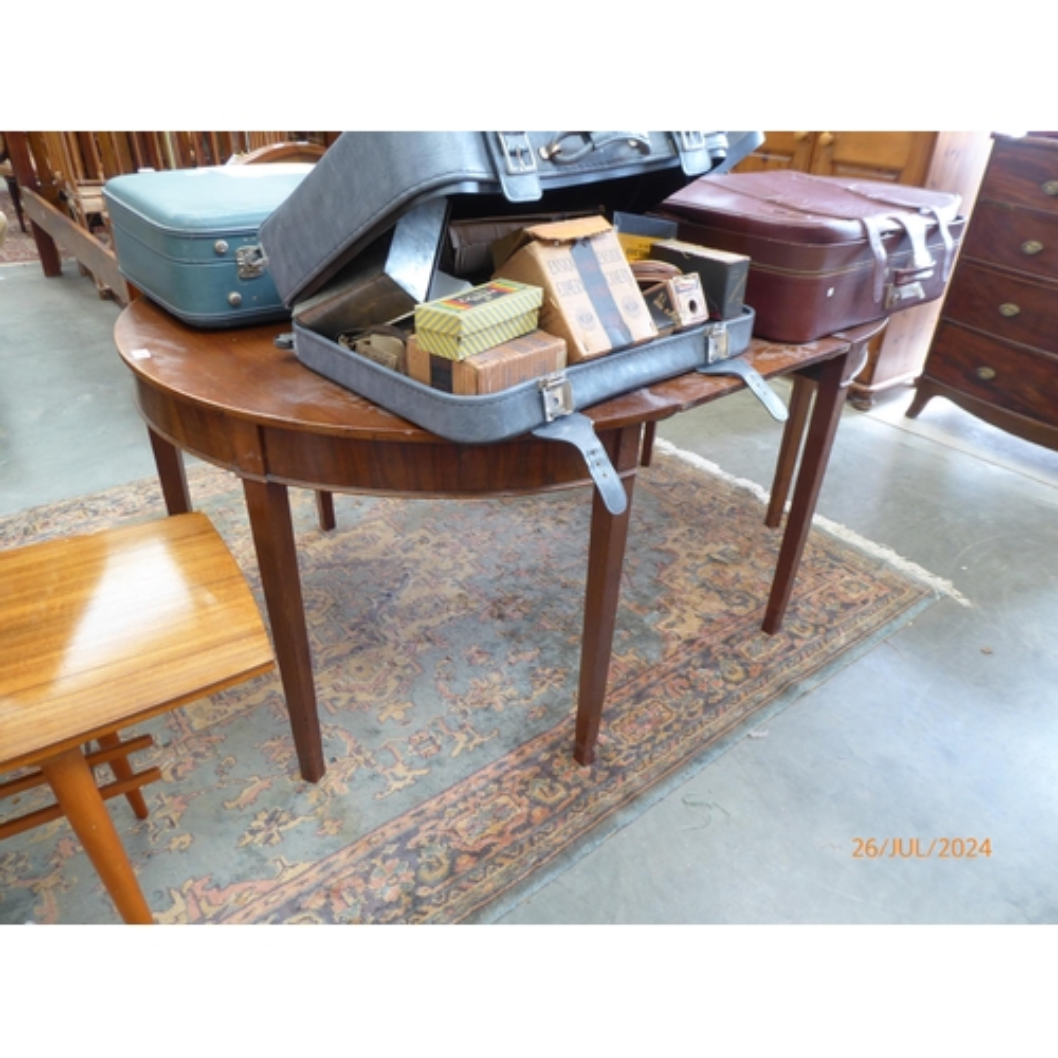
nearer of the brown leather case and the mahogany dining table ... The mahogany dining table
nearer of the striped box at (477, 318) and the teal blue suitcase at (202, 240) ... The striped box
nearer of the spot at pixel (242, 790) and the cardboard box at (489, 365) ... The cardboard box at (489, 365)
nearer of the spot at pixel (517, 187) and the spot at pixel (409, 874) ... The spot at pixel (517, 187)
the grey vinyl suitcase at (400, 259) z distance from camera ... 4.8 ft
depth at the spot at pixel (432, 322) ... 4.5 ft
